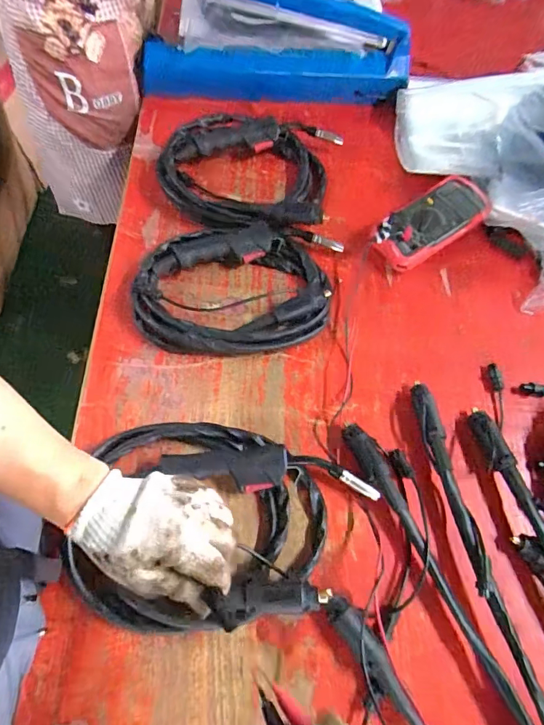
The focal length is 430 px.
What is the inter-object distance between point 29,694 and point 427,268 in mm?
748

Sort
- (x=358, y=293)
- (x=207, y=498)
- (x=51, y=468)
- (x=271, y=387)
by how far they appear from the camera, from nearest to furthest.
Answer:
(x=51, y=468) → (x=207, y=498) → (x=271, y=387) → (x=358, y=293)

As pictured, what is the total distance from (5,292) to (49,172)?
0.563 meters

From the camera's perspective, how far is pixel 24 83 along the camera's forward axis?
78.2cm

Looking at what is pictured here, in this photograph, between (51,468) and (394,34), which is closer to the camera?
(51,468)

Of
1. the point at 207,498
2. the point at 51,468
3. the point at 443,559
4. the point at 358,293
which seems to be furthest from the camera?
the point at 358,293

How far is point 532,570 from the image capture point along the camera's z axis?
0.537m

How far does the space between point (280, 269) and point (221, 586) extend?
481 millimetres

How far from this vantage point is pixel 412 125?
2.739ft

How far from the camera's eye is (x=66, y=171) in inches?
36.52

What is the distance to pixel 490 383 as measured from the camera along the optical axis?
2.063ft

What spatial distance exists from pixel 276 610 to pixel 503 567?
11.92 inches

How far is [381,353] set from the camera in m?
0.654

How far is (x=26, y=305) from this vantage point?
1.347 m

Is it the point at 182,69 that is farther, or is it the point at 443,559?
the point at 182,69

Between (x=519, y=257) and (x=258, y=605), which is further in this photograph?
(x=519, y=257)

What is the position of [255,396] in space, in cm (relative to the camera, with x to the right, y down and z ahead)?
(-2.3, 4.8, 61.5)

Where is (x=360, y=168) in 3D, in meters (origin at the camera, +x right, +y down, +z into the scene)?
(0.164, -0.358, 0.798)

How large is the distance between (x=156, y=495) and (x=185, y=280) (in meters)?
0.394

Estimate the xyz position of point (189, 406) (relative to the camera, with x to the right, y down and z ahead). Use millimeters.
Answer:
(-114, 61, 596)

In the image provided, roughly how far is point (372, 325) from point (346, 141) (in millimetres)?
381

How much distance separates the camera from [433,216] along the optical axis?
0.703 m

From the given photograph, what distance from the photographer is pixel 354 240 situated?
27.69 inches
